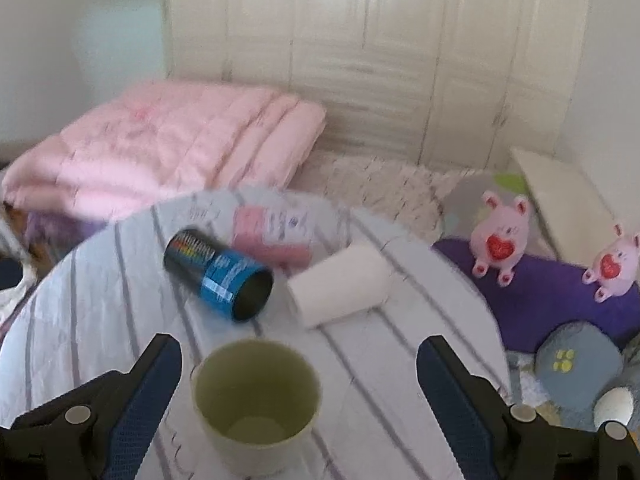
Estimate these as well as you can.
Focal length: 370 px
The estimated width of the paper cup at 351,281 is 6.0 centimetres.
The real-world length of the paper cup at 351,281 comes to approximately 10.0 centimetres.
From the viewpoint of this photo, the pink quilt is 110.8 centimetres away.
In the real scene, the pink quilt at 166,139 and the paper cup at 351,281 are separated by 97.5 centimetres, point to point.
